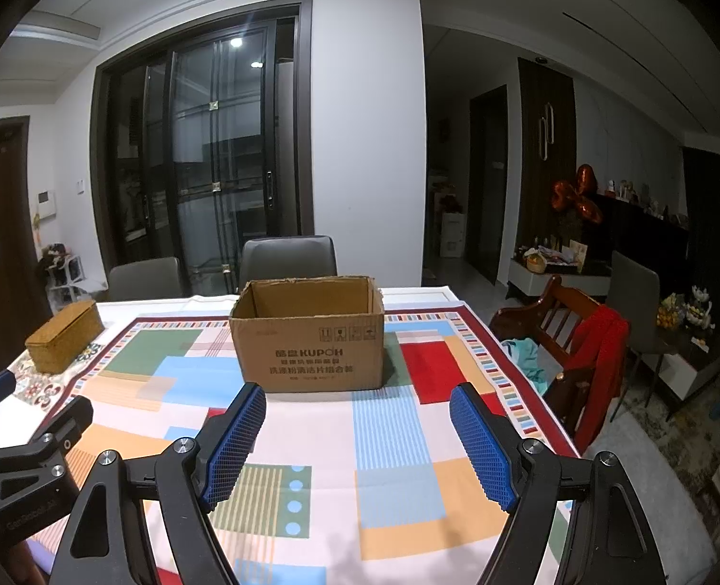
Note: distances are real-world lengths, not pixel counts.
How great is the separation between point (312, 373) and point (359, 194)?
1.195 metres

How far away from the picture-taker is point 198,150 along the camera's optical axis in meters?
1.390

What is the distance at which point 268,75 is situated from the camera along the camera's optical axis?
1239 millimetres

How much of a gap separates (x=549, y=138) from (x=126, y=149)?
339.8 centimetres

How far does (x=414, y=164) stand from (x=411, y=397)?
4.218ft

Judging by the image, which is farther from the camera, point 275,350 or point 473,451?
point 275,350

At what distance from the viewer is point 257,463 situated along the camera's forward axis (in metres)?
0.327

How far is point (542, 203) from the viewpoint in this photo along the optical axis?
7.172 feet

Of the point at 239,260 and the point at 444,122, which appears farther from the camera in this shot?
the point at 444,122

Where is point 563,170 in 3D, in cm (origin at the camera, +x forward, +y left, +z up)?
(203.6, -183.7, 112.8)

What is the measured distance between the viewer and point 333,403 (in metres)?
0.441

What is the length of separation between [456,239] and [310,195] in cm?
259.7

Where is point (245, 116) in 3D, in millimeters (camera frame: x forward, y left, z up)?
(1345, 633, 989)

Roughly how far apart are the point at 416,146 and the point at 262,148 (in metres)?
0.827

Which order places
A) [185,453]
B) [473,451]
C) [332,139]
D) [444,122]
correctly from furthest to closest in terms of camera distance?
[444,122] → [332,139] → [473,451] → [185,453]

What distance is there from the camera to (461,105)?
3055 mm

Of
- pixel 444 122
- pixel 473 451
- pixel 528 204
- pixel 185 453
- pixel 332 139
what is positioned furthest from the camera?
pixel 444 122

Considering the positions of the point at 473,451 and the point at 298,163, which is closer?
the point at 473,451

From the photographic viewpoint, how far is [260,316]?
1.812ft

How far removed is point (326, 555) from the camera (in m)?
0.216

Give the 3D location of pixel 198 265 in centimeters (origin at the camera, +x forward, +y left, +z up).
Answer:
(168.2, 103.4, 17.9)

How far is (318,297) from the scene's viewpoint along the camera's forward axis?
1.799 feet

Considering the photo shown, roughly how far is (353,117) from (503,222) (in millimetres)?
1946
